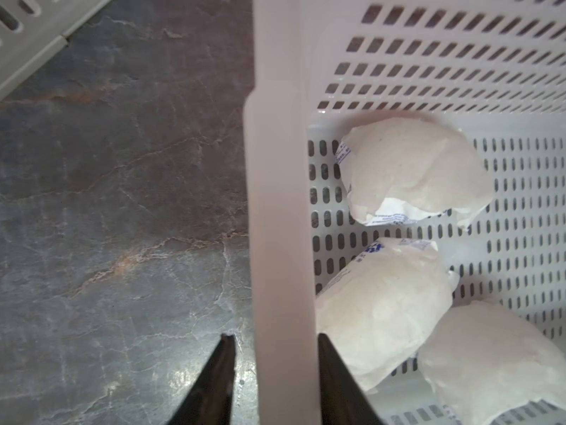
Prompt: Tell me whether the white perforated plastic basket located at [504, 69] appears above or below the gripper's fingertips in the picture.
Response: Above.

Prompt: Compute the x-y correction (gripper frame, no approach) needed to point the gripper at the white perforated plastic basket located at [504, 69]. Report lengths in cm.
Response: 13.2cm to the right, 9.4cm up.

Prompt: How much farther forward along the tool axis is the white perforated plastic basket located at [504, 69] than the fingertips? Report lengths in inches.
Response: 3.7in.

